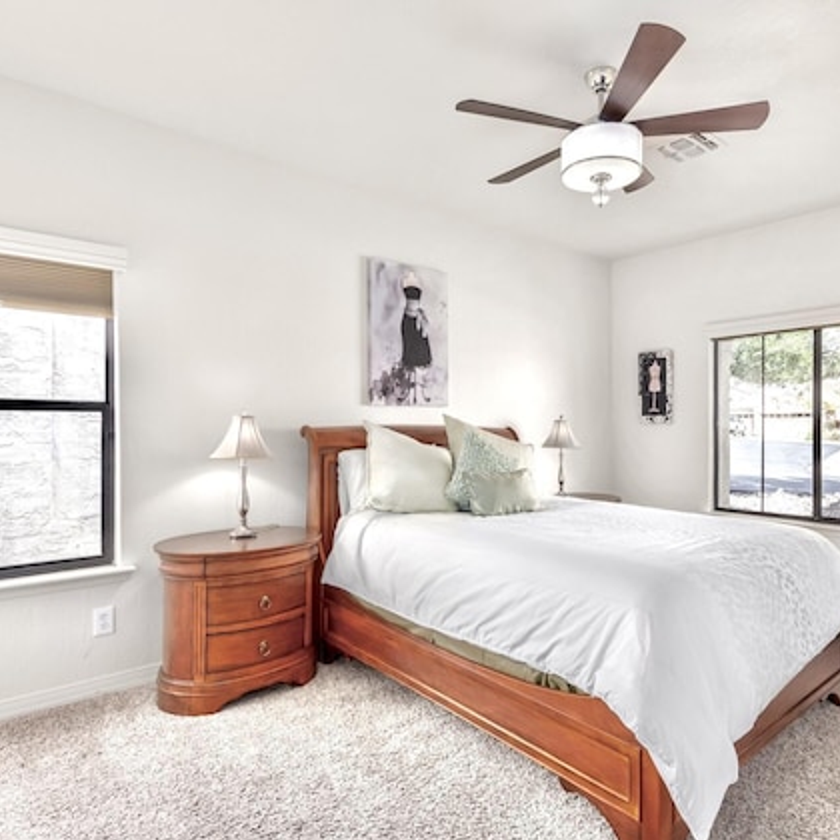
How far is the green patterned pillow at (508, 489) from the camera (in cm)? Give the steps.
Edge pixels: (468, 499), (536, 488)
Actual size ~ 34.4 cm
Size in the image = sqrt((536 - 468)**2 + (499 - 488)**2) = 69 px
Focal length ~ 600 px
Depth = focal length * actual size / size in the image = 600 * 34.4 / 69 = 299.1 cm
